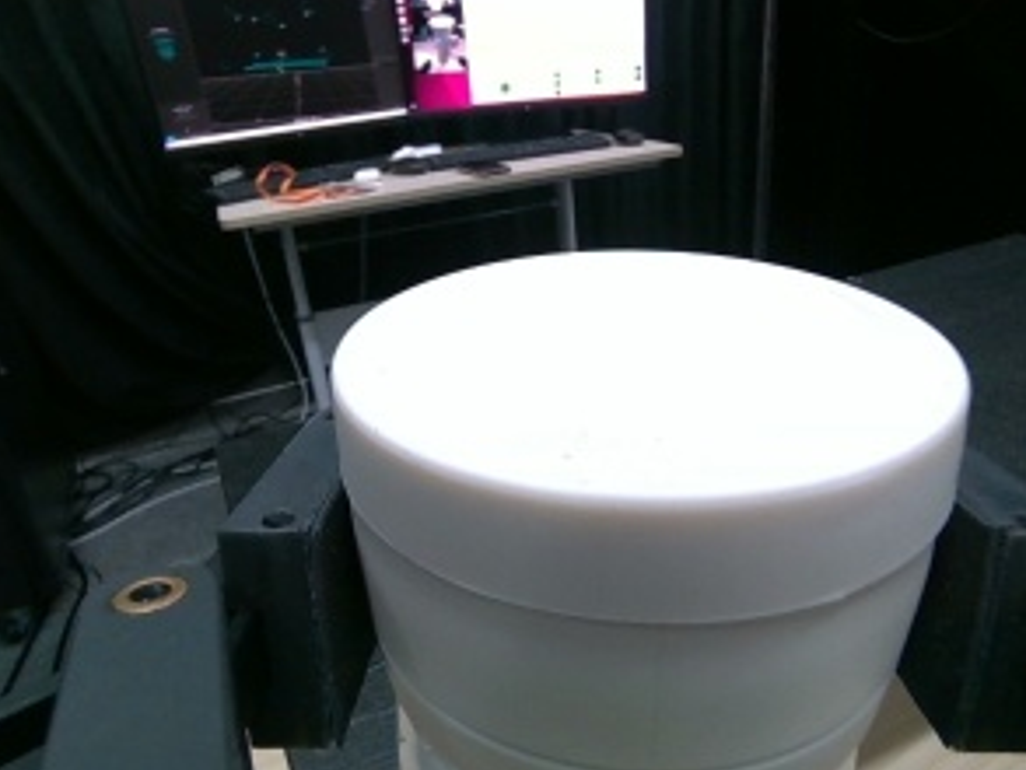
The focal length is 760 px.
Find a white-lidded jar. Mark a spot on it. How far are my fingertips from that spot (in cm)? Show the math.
Where the fingertips would meet: at (611, 460), depth ≈ 11.4 cm
White-lidded jar: at (653, 428), depth ≈ 6.3 cm
Ahead = object depth − fingertip depth = 6.3 − 11.4 = -5.1 cm
Right of the fingertips ≈ -0.1 cm
Down from the fingertips ≈ -0.6 cm
Straight-line distance = √(ahead² + right² + down²) = √((-5.1)² + (-0.1)² + (-0.6)²) = 5.1 cm
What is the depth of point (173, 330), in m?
1.964
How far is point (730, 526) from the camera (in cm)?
5.6
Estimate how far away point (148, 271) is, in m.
1.876
